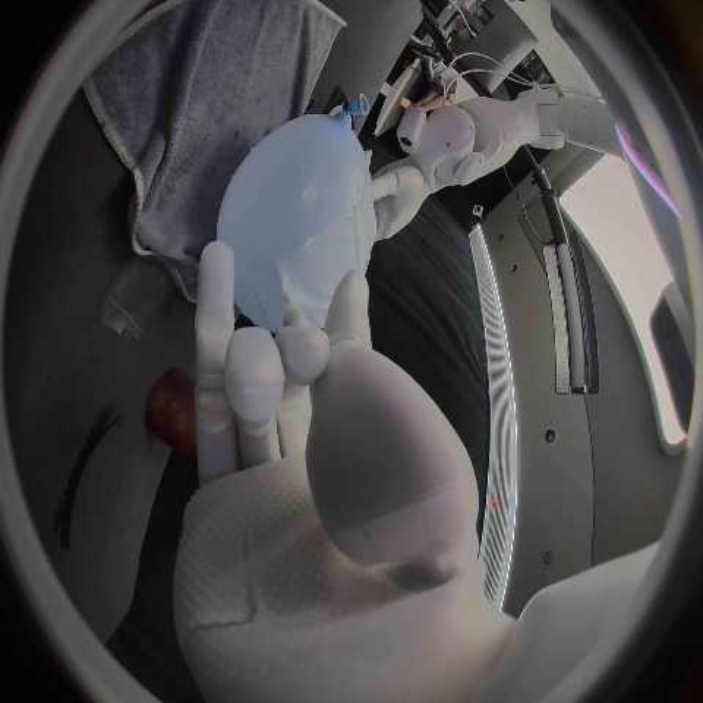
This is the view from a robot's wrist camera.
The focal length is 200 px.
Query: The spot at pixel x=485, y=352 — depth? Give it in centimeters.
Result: 137.2
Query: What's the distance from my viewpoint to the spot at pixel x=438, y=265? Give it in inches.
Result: 56.9
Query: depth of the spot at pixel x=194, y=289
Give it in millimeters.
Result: 176
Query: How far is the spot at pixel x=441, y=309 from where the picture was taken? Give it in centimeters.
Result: 125.4
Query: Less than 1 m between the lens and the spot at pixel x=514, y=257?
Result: No.
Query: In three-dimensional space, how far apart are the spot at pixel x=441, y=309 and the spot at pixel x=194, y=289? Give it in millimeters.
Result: 1369
